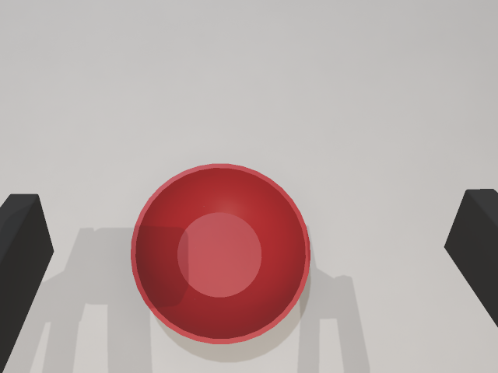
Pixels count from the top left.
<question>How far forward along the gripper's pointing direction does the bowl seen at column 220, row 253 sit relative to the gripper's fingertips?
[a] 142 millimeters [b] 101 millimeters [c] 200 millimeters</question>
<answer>[a] 142 millimeters</answer>
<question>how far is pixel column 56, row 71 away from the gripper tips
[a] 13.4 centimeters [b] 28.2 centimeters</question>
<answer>[b] 28.2 centimeters</answer>
